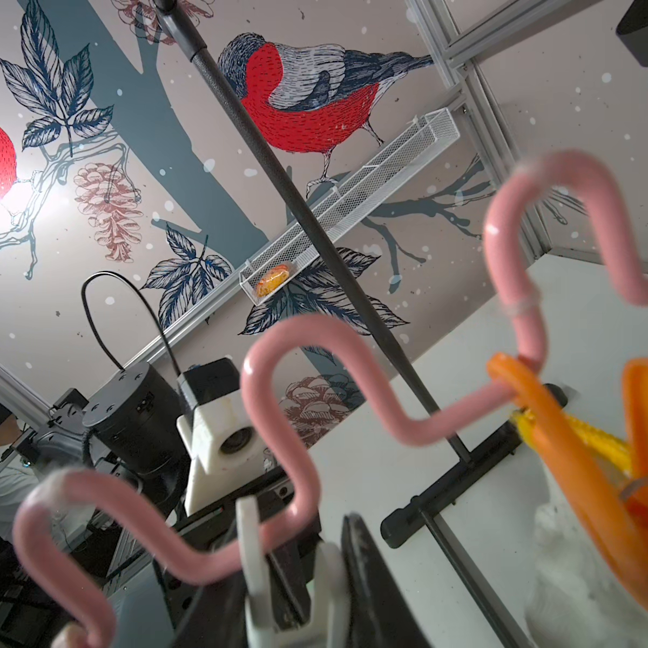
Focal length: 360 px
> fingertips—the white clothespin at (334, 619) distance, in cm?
2.3
